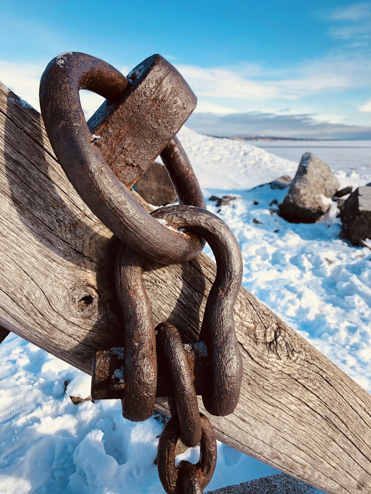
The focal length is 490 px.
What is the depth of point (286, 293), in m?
3.142
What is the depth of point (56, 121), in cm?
63.5
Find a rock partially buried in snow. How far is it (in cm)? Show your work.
Pixel: (309, 191)
Endpoints: (296, 222), (322, 161)
Span in the image = √((322 − 296)² + (222 − 161)²) = 66 px
Actual span ≈ 68.3 cm
Depth = focal length × actual span ÷ span in the image = 490 × 68.3 ÷ 66 = 507.1 cm
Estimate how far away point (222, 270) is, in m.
0.747
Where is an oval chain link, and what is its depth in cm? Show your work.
Pixel: (96, 167)
Endpoints: (50, 62), (170, 263)
Span in the image = √((170 − 50)² + (263 − 62)²) = 234 px
Actual span ≈ 30.8 cm
Depth = focal length × actual span ÷ span in the image = 490 × 30.8 ÷ 234 = 64.5 cm
